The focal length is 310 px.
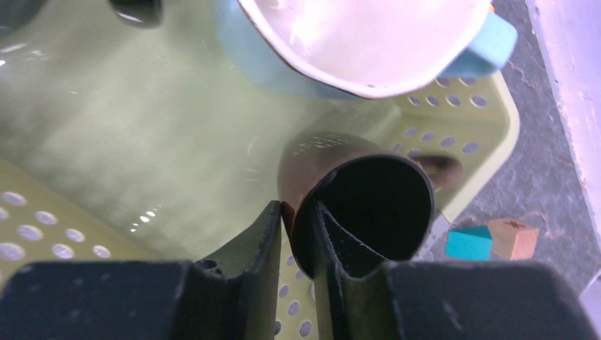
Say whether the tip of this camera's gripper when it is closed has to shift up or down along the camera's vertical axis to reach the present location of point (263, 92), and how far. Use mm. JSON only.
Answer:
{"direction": "up", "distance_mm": 65}

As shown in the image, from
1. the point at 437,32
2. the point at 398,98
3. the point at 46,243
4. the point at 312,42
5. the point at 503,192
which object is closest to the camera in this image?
the point at 437,32

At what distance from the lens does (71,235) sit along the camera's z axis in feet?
0.482

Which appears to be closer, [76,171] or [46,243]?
[46,243]

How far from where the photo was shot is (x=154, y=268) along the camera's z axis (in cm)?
3.4

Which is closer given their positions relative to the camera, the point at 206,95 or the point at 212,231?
the point at 206,95

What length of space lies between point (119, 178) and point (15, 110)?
0.180 feet

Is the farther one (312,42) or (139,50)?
(312,42)

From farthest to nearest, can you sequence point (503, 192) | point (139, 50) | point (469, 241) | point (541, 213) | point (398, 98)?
point (541, 213) > point (503, 192) > point (469, 241) > point (398, 98) > point (139, 50)

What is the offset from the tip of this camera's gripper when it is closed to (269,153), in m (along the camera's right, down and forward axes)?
(-0.017, -0.028, 0.048)

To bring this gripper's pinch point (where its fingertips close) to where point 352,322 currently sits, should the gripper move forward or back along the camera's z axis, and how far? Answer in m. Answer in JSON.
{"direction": "back", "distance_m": 0.100}

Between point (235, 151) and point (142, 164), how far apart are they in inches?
2.08

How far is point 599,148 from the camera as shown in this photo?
32.3 cm

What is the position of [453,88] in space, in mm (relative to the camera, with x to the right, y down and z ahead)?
(86, -46, 168)

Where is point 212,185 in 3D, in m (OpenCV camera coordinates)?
(-0.054, 0.009, 0.190)

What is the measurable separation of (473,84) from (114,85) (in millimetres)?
186

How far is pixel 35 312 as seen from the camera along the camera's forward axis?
31mm

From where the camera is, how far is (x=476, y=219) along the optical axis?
0.955 feet

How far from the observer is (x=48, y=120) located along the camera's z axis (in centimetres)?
15.3

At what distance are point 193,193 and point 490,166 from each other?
167 mm

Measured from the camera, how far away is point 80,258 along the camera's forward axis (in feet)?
0.462

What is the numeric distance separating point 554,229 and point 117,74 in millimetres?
443

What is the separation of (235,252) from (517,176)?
316 mm

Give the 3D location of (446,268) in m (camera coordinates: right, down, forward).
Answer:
(0.016, 0.011, 0.034)

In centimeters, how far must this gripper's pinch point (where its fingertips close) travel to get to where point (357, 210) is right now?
4.1

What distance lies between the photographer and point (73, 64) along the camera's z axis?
150mm

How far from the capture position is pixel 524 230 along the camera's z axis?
276 millimetres
